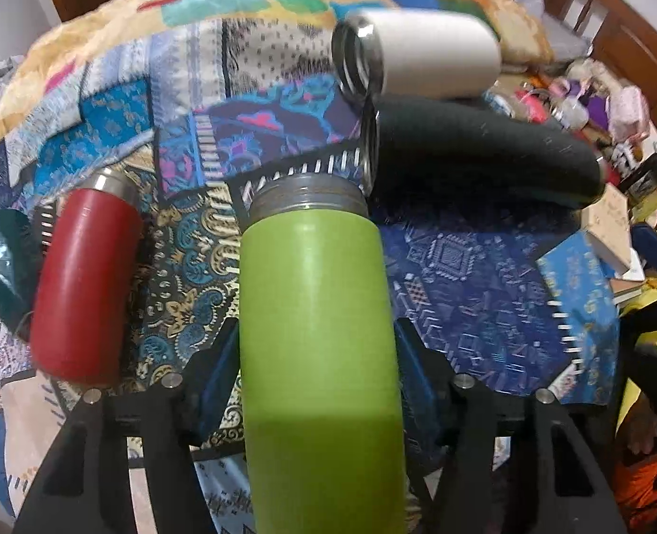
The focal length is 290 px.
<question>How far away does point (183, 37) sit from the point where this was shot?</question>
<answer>The depth is 10.8 in.</answer>
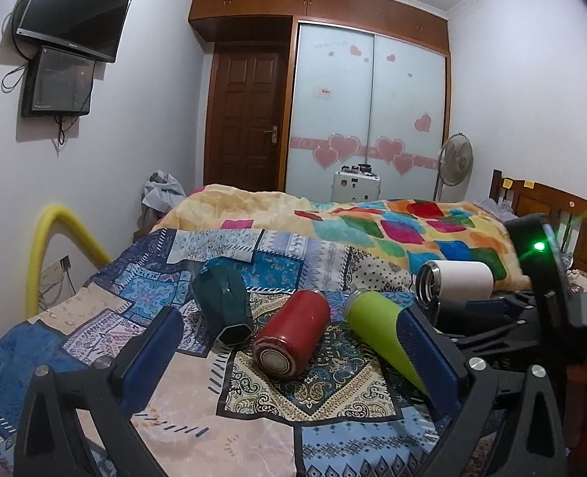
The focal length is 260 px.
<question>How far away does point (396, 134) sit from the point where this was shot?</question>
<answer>The depth is 78.7 in.</answer>
